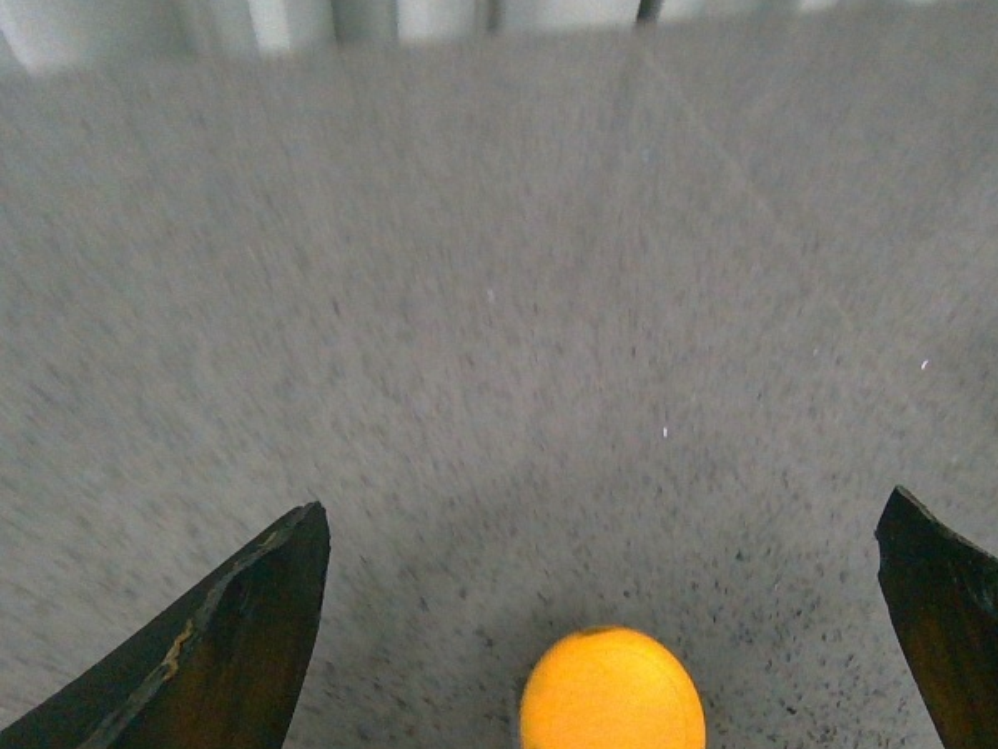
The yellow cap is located 0.036 m from the end effector's fingertips.
